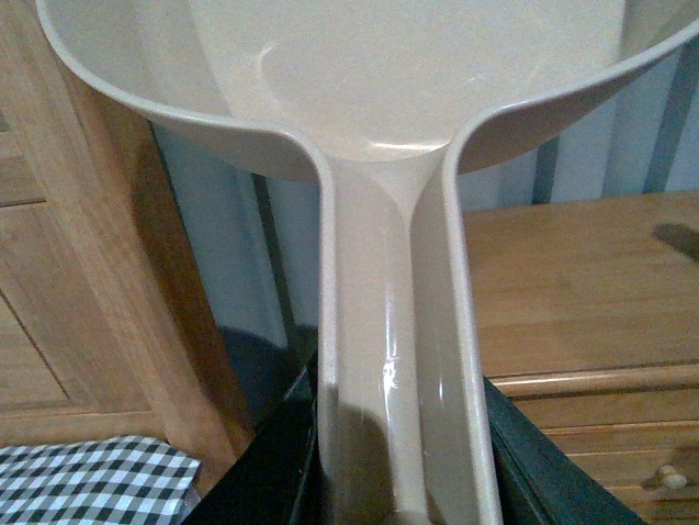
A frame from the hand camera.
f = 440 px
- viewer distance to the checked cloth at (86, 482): 38.2 cm.
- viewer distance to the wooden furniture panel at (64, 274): 34.5 cm.
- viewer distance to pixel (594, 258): 59.8 cm.
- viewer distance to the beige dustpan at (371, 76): 17.4 cm.
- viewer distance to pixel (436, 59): 17.0 cm.
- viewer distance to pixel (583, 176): 74.0 cm.
